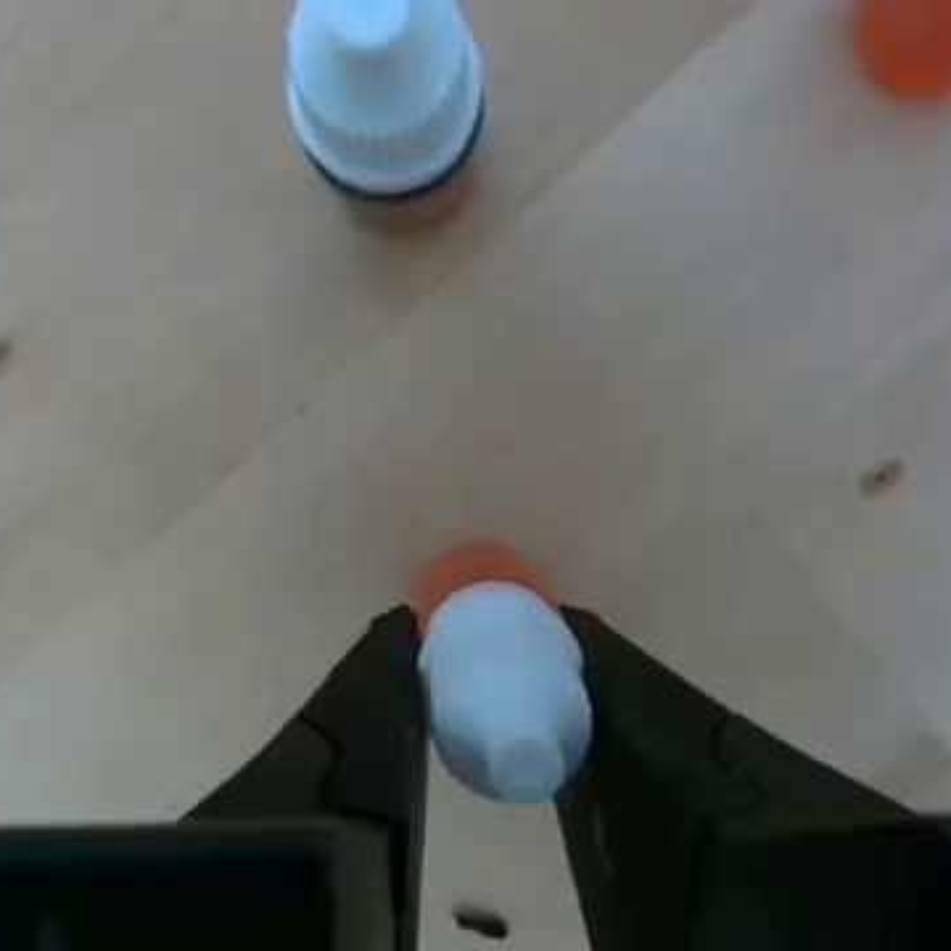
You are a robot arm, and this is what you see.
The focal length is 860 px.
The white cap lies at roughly eight centimetres from the camera.
